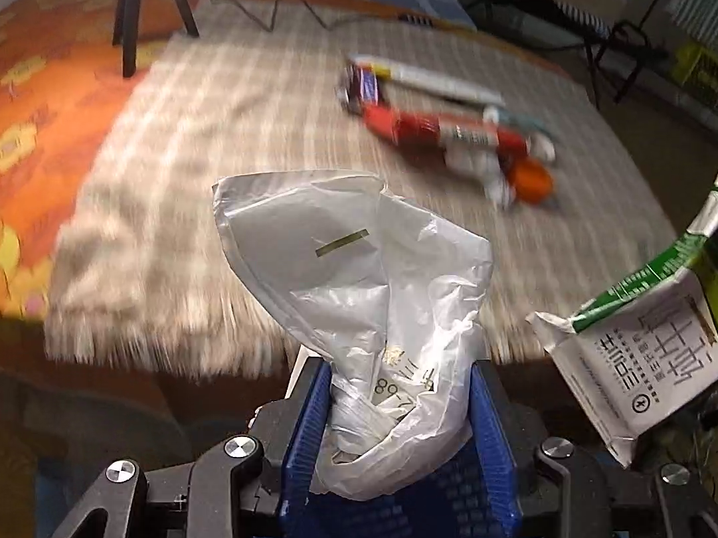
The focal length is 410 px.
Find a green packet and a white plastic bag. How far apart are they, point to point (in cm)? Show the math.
Green packet: pixel (654, 343), depth ≈ 16.4 cm
White plastic bag: pixel (381, 285), depth ≈ 13.2 cm
Gap across the image ≈ 13.0 cm
Depth gap = 16.4 - 13.2 = 3.2 cm
Straight-line distance = √(gap across the image² + depth gap²) = √(13.0² + 3.2²) = 13.4 cm
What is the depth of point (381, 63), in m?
0.42
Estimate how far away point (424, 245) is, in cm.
13.9
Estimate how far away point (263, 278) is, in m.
0.12
